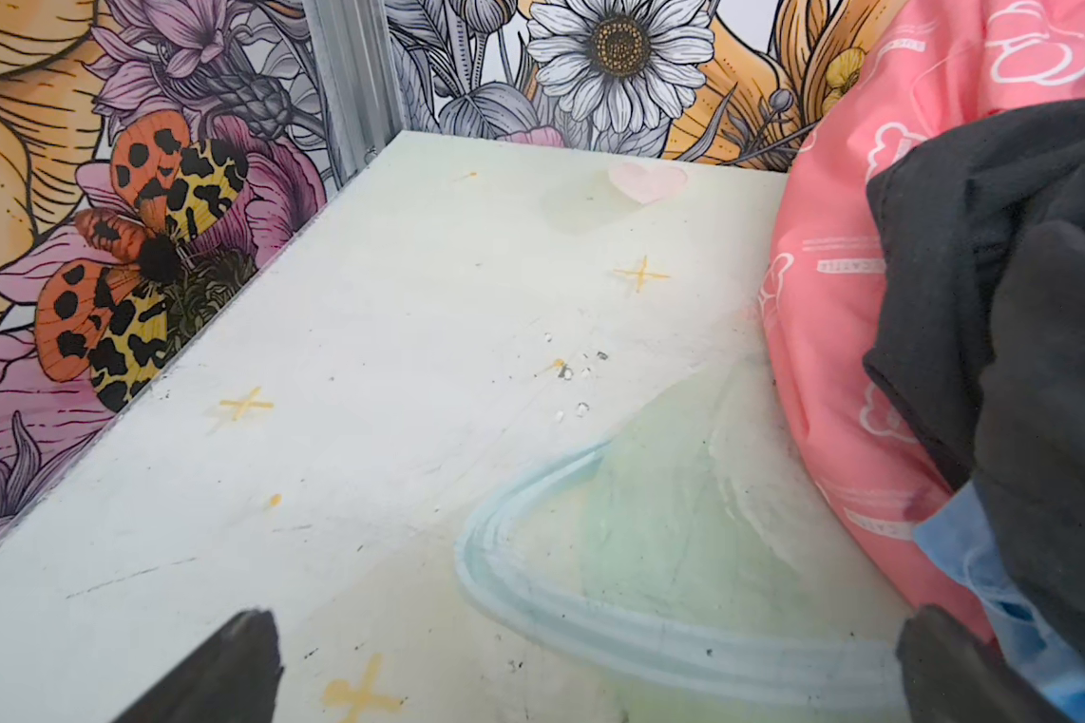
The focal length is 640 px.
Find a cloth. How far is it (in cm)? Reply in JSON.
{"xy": [1048, 161], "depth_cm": 19.5}
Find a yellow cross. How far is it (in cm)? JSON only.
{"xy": [339, 695], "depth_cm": 19.2}
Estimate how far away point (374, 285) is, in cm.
33.7
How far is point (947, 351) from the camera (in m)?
0.184
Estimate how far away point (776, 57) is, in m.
0.421
